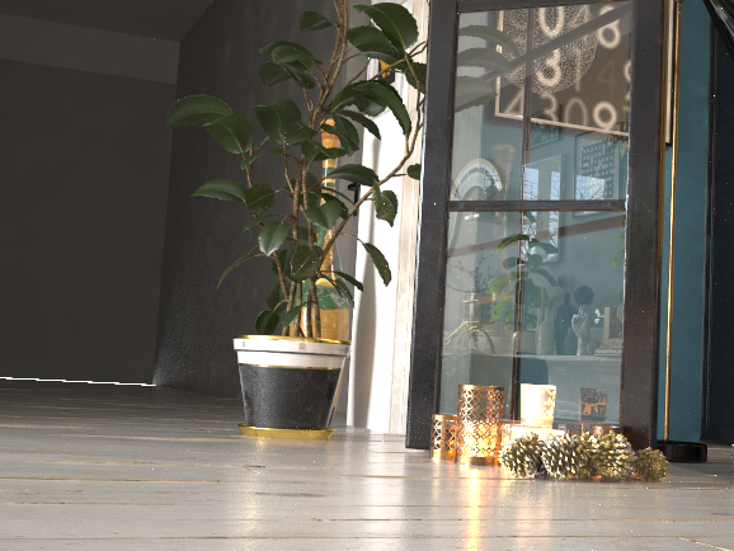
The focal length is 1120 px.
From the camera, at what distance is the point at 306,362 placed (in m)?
3.27

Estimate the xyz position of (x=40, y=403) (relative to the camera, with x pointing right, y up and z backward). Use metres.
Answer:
(-1.37, -0.53, -4.78)

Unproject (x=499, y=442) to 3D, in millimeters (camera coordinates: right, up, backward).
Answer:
(340, -426, -2875)

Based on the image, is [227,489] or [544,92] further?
[544,92]

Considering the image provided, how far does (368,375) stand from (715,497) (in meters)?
2.07

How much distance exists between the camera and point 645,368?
2.75 m

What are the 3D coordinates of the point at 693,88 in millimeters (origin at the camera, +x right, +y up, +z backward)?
(1335, 764, -4527)

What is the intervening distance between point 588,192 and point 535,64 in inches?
14.9

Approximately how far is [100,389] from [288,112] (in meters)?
4.45

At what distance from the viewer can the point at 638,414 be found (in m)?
2.74

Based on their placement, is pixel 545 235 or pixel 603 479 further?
pixel 545 235

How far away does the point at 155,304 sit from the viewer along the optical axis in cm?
970

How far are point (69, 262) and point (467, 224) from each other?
706 centimetres

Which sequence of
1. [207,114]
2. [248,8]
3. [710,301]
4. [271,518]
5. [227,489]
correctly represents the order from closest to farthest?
[271,518] → [227,489] → [207,114] → [710,301] → [248,8]

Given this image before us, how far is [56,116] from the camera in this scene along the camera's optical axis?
31.2 feet

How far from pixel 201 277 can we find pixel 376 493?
6383 mm

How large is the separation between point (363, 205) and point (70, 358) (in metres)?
5.72

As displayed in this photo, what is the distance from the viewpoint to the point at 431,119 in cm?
304

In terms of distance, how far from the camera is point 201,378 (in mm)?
7900

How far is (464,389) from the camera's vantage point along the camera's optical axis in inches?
108

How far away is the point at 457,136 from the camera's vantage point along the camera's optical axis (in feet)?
9.89

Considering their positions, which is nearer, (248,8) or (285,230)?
(285,230)

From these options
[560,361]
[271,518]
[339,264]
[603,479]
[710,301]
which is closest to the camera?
[271,518]
